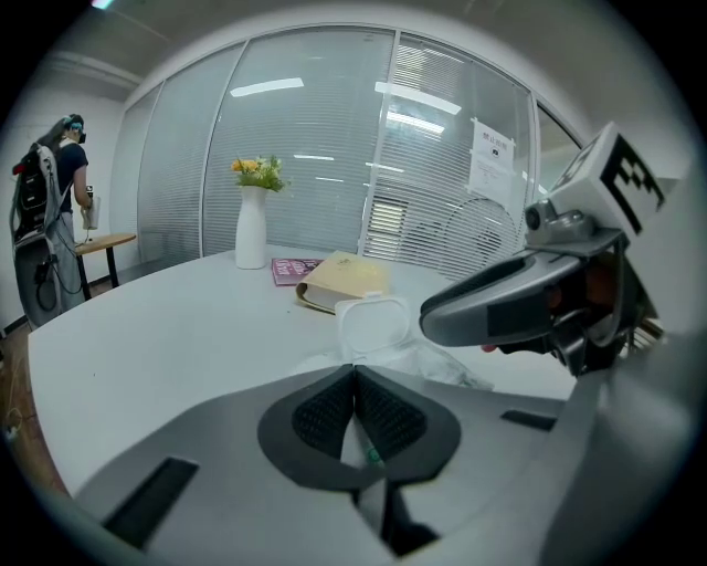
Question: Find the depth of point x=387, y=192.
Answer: 80.5 centimeters from the camera.

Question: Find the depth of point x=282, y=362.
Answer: 17.8 centimeters from the camera.

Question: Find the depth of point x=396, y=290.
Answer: 48.2 centimeters from the camera.

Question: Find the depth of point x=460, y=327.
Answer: 9.0 centimeters from the camera.

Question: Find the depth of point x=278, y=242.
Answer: 90.7 centimeters from the camera.

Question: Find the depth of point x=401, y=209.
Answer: 83.1 centimeters from the camera.

